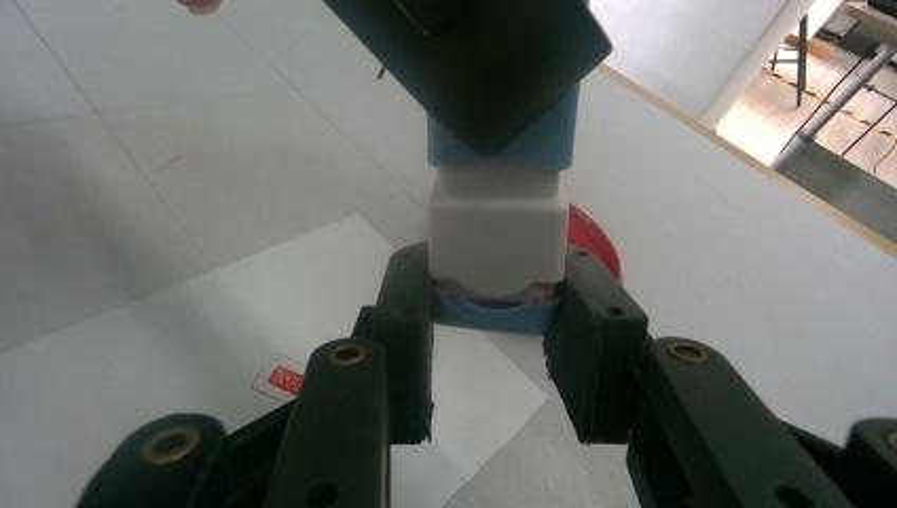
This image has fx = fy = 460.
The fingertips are 0.054 meters off the table.
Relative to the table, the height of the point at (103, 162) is 0.000 meters.
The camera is 0.132 meters above the table.
